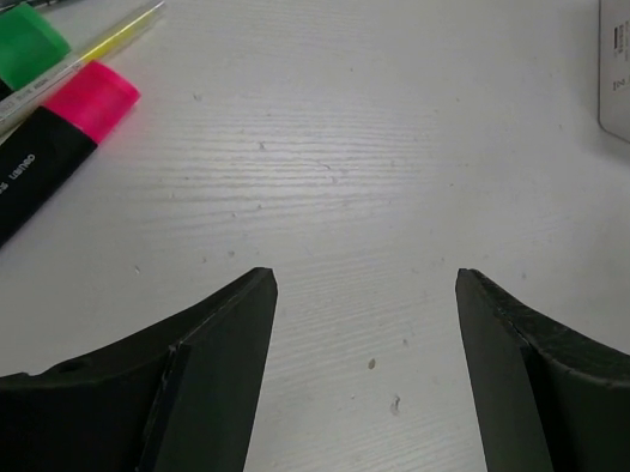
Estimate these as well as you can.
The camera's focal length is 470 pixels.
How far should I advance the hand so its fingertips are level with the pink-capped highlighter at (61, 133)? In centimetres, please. 7.6 centimetres
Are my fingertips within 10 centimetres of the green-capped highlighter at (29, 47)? No
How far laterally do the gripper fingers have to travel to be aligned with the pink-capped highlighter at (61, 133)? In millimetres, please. 132 millimetres to the left
